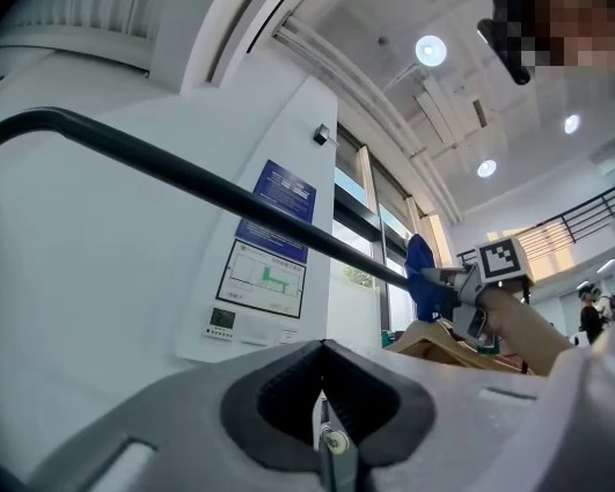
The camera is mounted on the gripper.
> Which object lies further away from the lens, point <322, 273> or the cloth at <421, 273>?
point <322, 273>
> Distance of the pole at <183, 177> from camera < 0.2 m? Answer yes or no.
yes
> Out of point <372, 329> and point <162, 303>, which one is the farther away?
point <372, 329>
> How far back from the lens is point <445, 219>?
4.28 m
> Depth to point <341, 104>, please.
2.39 m
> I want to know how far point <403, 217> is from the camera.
3.26 m
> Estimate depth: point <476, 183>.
3.76 m
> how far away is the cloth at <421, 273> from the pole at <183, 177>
0.37 m
